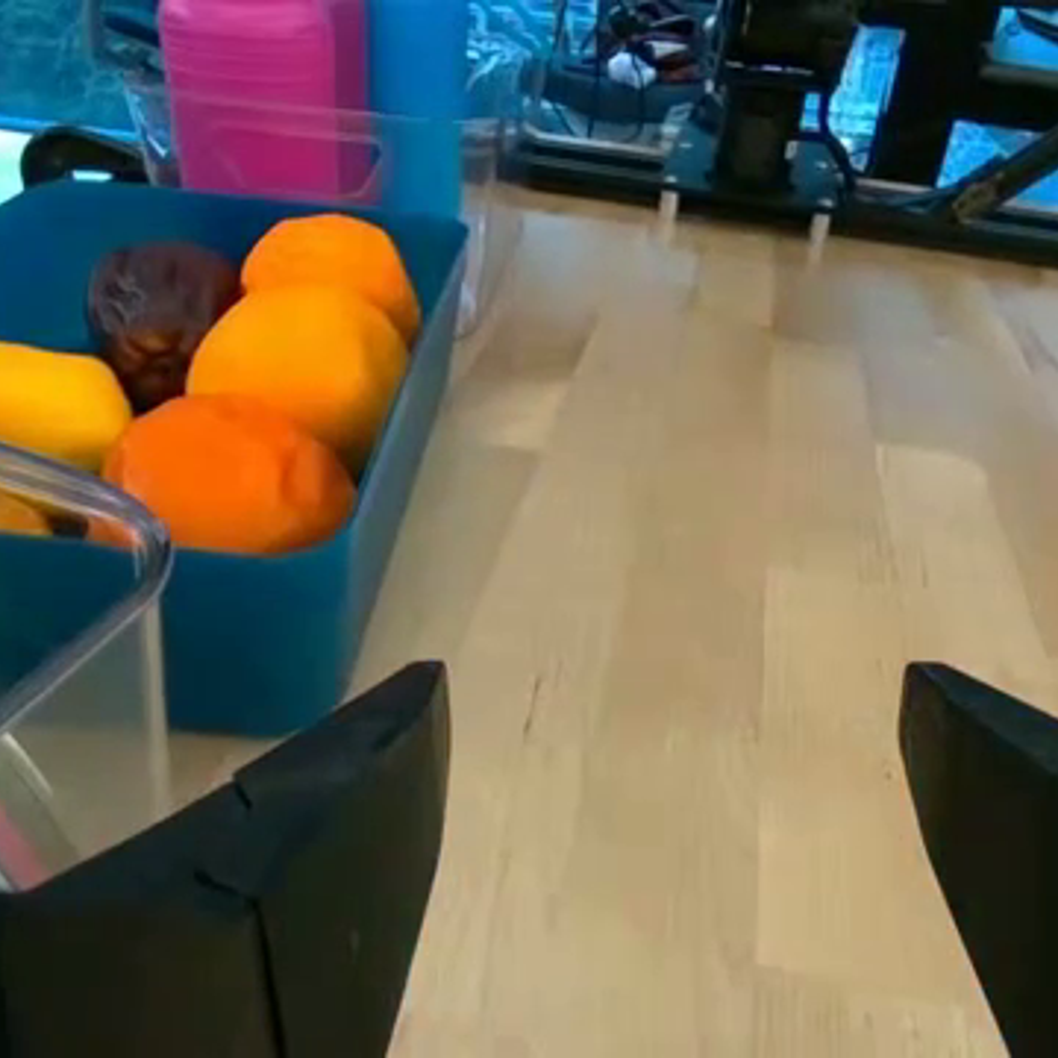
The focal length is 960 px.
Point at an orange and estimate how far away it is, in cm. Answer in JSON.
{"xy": [330, 248], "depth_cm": 41.3}
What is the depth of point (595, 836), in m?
0.271
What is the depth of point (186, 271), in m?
0.393
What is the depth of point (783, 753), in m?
0.302
